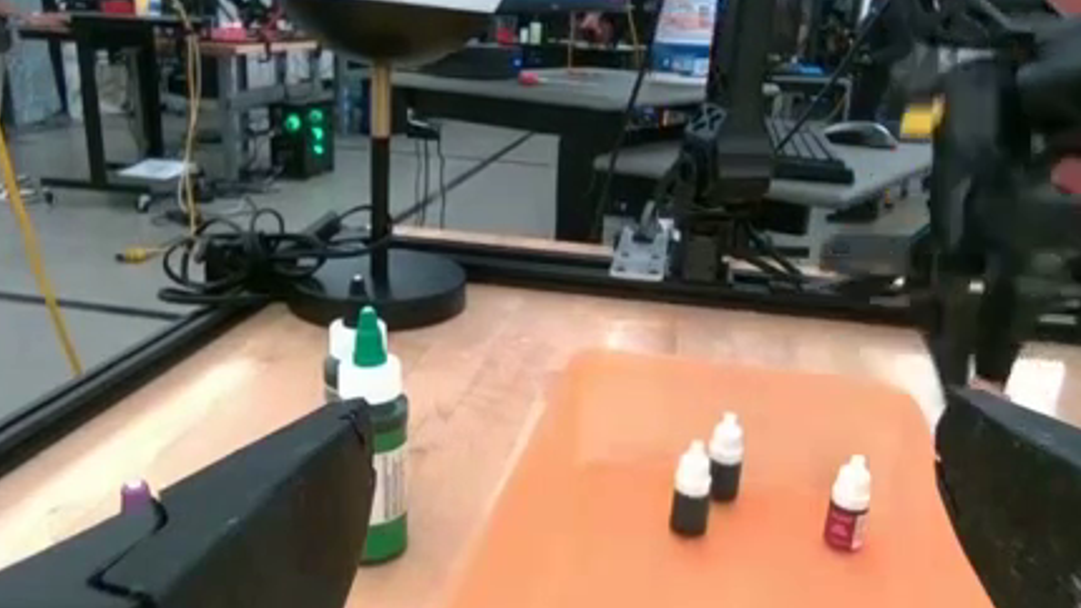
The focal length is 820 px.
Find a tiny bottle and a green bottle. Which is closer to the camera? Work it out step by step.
Tiny bottle: at (687, 516), depth ~ 40.6 cm
Green bottle: at (370, 375), depth ~ 35.7 cm
Comparison: 35.7 < 40.6
Closer to the camera: green bottle
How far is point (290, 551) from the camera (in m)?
0.081
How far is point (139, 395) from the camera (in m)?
0.519
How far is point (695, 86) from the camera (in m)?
1.282
